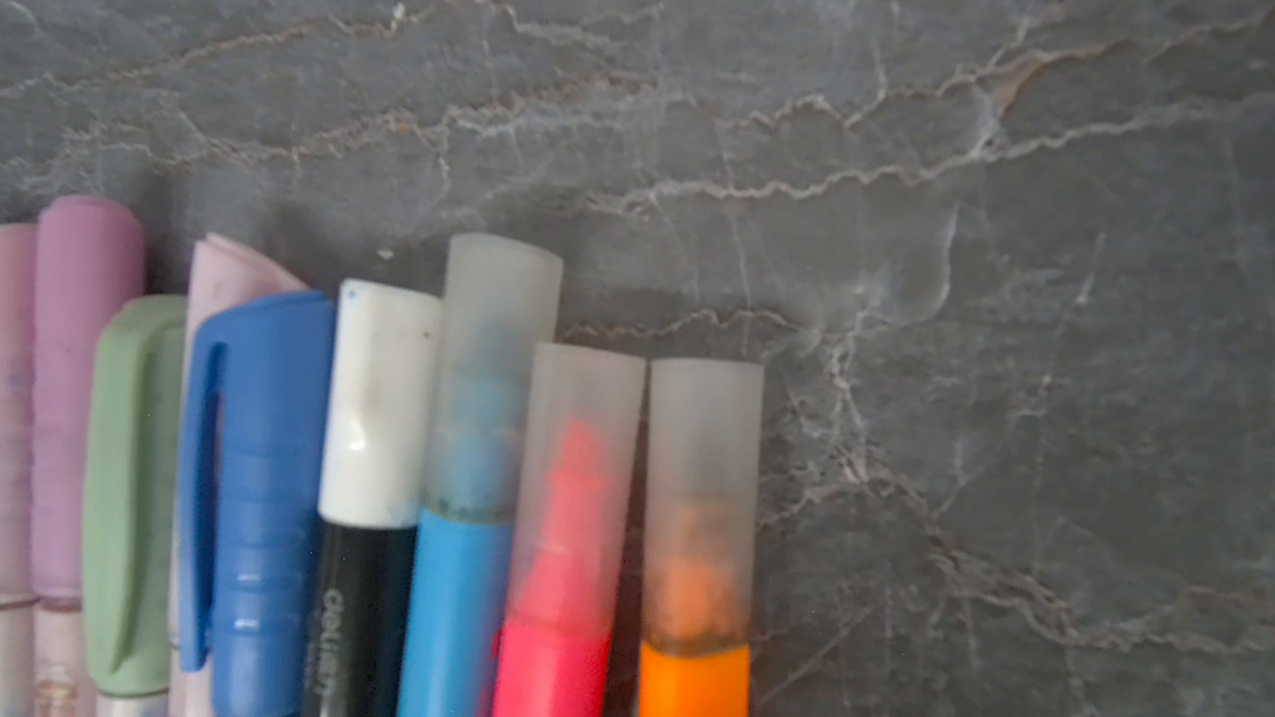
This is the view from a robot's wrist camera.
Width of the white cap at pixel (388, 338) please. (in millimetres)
14
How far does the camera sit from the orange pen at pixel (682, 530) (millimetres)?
89
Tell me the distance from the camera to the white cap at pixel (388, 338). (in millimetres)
88
